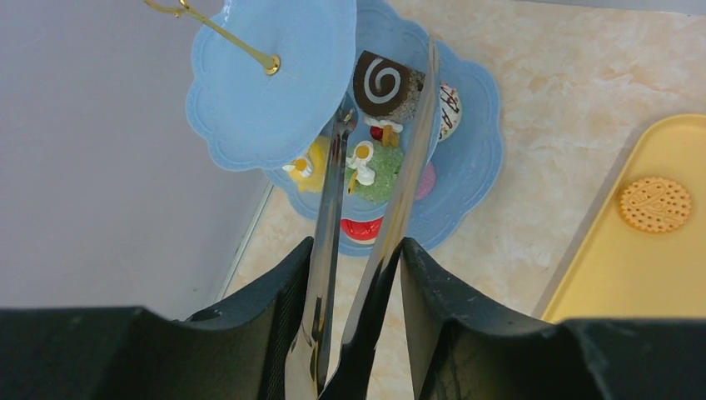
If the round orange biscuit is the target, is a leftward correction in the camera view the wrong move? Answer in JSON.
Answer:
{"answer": "yes"}
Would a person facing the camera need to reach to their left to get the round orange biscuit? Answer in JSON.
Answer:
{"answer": "yes"}
